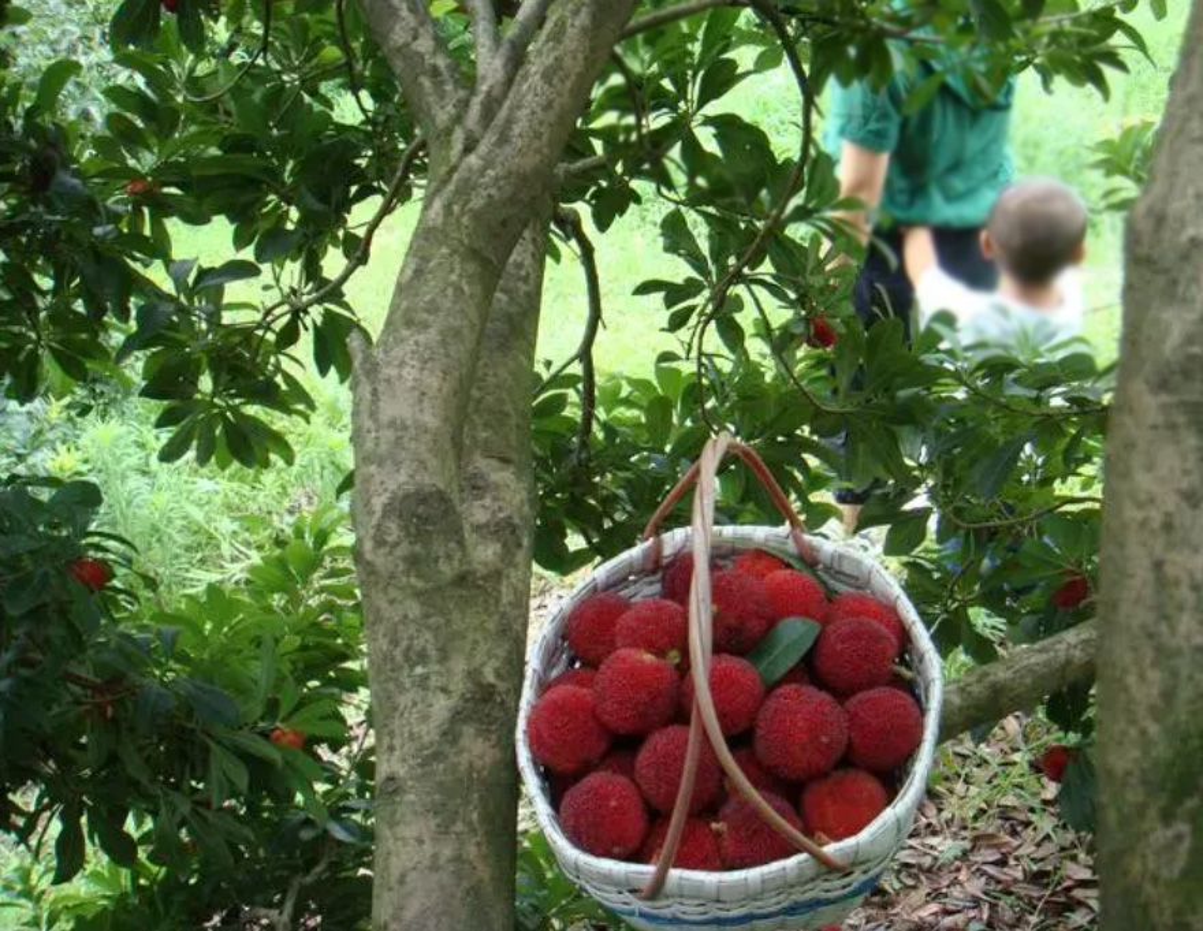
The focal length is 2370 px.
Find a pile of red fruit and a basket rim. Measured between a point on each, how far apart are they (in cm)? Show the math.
Pile of red fruit: at (762, 722), depth ≈ 95.3 cm
Basket rim: at (733, 876), depth ≈ 90.2 cm
Gap across the image ≈ 5.5 cm
Depth gap = 95.3 − 90.2 = 5.1 cm
Distance = √(gap across the image² + depth gap²) = √(5.5² + 5.1²) = 7.5 cm
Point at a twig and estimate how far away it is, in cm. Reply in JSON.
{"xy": [591, 324], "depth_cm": 123.3}
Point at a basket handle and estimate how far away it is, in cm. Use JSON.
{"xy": [701, 658], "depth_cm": 90.0}
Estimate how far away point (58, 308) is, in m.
1.297
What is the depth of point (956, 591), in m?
1.284
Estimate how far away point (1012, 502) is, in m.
1.275
